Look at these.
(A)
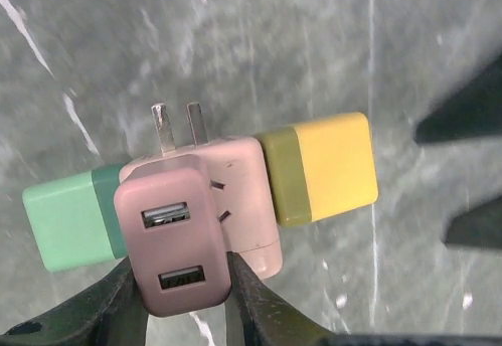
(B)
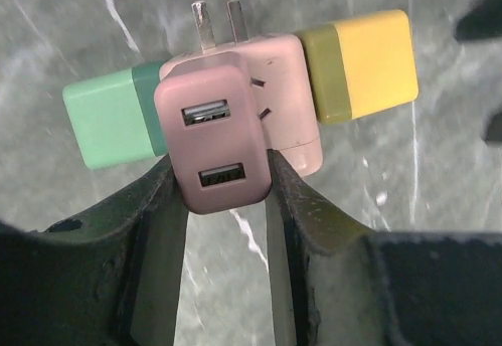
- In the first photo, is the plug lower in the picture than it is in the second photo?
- Yes.
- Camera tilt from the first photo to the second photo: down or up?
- Down.
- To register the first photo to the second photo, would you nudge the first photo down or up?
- Up.
